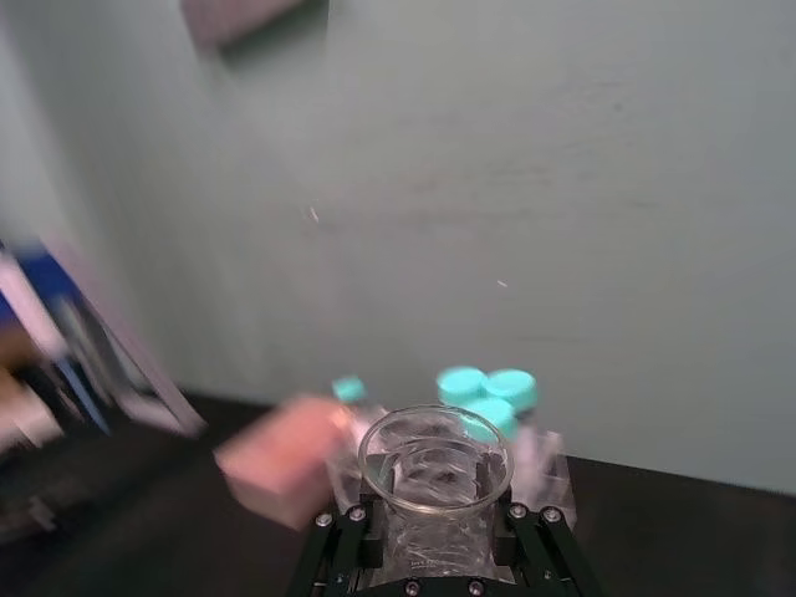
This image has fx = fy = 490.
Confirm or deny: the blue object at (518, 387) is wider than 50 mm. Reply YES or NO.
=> NO
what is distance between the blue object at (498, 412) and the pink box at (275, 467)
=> Approximately 213 mm
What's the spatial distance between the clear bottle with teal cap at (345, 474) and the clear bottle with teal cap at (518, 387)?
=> Approximately 157 mm
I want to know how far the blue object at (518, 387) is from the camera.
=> Approximately 317 mm
